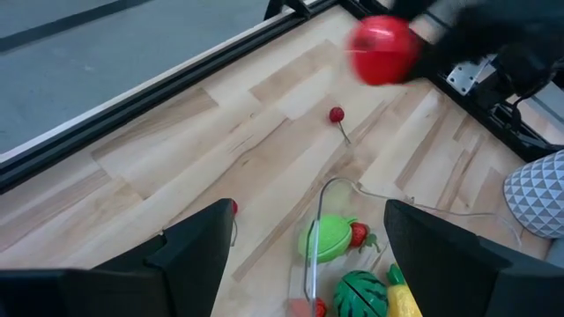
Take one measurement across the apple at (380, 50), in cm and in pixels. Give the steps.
Real size: about 5.8 cm
Endpoints: (347, 50), (419, 50)
Size in the image = 419 - 347 = 72 px
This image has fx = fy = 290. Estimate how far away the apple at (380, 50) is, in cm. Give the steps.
Distance = focal length * real size / size in the image = 290 * 5.8 / 72 = 23.4 cm
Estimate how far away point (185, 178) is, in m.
0.35
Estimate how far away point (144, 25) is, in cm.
150.4
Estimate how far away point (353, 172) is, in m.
0.43
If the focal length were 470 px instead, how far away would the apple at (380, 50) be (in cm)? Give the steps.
Distance = focal length * real size / size in the image = 470 * 5.8 / 72 = 37.9 cm
